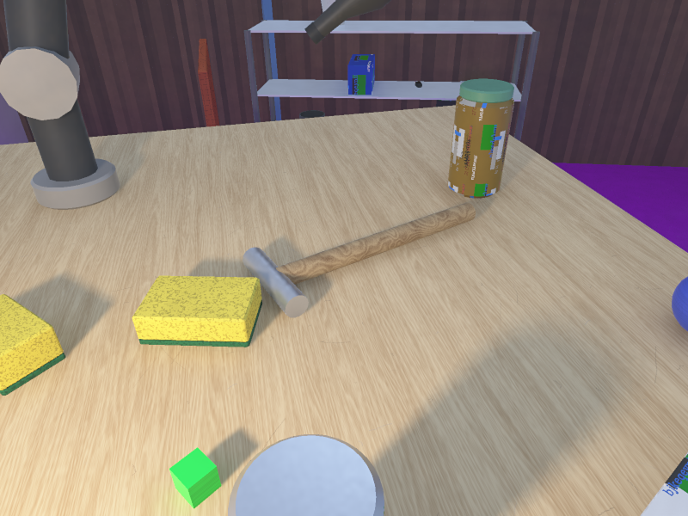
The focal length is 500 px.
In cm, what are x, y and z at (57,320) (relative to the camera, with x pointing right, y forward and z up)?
(-29.6, 52.0, -6.4)

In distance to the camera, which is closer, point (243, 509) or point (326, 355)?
point (243, 509)

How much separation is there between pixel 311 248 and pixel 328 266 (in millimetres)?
69

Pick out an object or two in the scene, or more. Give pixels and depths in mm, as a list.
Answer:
- hammer (343, 256): 577 mm
- sponge (199, 311): 474 mm
- block (195, 477): 342 mm
- jar (480, 137): 684 mm

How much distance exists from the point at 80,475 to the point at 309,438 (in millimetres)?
215

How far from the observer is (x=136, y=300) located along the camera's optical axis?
54.6 centimetres

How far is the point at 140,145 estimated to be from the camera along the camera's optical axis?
0.943 metres

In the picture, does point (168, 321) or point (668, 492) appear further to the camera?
point (168, 321)

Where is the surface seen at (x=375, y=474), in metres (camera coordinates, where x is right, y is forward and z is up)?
(0.016, 0.249, -0.107)

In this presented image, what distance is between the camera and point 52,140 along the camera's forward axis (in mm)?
693

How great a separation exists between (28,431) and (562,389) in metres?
0.442

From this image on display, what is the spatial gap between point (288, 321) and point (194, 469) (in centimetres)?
19.1

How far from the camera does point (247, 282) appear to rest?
1.682 ft

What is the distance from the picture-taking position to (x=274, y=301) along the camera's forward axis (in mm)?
541

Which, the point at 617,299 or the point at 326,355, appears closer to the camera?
the point at 326,355

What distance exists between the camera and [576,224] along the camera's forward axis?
0.671m

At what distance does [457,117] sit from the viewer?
699 mm

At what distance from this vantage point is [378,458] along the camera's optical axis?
0.379 m
